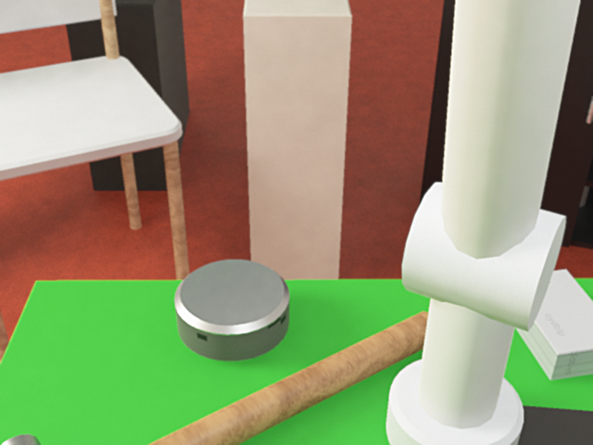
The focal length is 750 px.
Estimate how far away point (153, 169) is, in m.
2.035
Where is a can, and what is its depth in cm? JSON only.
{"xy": [233, 311], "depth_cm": 53.2}
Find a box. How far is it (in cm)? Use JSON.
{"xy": [562, 329], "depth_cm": 53.2}
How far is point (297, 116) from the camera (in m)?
1.449
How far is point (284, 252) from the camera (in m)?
1.633
